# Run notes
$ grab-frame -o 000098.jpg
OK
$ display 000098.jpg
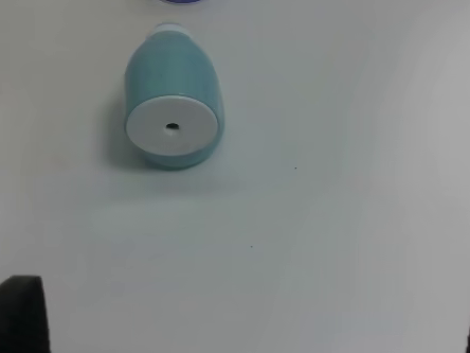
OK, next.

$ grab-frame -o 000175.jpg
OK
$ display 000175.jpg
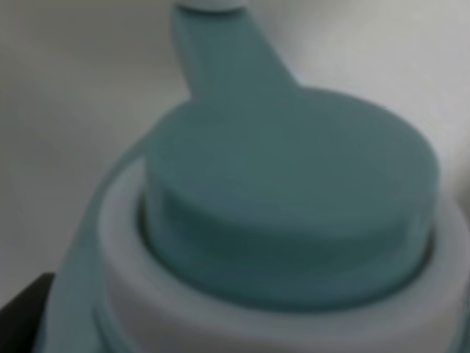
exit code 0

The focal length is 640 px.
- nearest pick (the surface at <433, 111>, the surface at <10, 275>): surface at <433, 111>
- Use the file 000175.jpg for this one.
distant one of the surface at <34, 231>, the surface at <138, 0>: surface at <34, 231>
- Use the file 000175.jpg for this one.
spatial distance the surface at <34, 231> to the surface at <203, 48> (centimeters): 7.9
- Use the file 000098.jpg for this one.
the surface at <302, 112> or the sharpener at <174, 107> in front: sharpener at <174, 107>
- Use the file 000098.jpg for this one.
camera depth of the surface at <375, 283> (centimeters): 40.4
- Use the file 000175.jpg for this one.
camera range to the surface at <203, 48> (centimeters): 17.8
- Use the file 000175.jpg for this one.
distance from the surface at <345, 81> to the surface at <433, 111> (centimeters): 2.6
